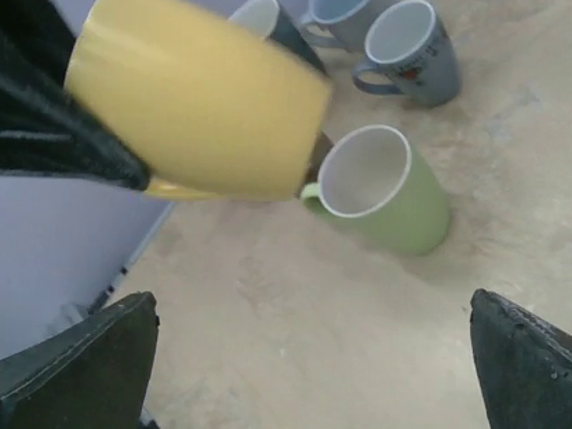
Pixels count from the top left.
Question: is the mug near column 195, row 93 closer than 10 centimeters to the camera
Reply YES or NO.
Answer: NO

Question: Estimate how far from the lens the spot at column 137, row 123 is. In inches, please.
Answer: The depth is 9.6 inches.

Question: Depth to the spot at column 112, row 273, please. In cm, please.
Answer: It's roughly 82.5 centimeters from the lens.

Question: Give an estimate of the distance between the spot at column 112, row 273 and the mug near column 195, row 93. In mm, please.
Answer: approx 633 millimeters

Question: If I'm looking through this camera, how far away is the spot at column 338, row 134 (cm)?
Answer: Looks like 64.7 centimeters.

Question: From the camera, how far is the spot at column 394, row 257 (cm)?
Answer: The camera is 53.0 centimeters from the spot at column 394, row 257.

